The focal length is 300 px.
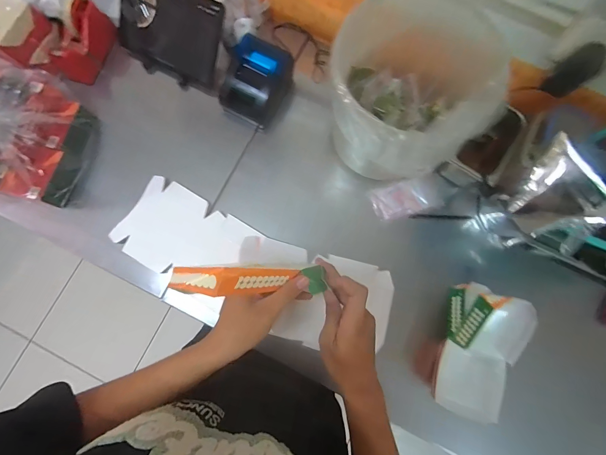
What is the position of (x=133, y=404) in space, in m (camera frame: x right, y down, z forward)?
(-0.184, 0.193, 0.329)

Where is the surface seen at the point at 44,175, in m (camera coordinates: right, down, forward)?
(-0.517, -0.104, 0.605)

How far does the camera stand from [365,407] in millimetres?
360

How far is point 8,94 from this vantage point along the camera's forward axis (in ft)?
1.83

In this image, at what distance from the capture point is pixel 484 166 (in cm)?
66.4

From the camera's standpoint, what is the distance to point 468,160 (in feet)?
2.28

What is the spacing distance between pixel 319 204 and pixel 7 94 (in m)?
0.75

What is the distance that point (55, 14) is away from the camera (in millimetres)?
643

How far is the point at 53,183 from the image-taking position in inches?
24.40

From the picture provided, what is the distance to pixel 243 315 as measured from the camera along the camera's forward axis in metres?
0.35

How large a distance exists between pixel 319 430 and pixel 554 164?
0.61 metres

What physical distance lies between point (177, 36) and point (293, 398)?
2.574 ft

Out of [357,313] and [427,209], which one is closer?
[357,313]

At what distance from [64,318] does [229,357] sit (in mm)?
1539

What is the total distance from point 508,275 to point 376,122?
0.76m

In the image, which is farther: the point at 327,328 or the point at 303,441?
the point at 303,441

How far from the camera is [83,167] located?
2.185 ft

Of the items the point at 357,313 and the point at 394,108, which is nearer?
the point at 357,313

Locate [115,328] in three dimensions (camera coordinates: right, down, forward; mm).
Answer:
(-964, 519, 1553)

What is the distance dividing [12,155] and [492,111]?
2.728ft

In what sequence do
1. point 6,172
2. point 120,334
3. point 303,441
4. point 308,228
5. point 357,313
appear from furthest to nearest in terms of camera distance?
point 120,334 → point 308,228 → point 6,172 → point 303,441 → point 357,313

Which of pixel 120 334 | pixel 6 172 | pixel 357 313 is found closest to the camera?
pixel 357 313

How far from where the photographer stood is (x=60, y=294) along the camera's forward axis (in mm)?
1439
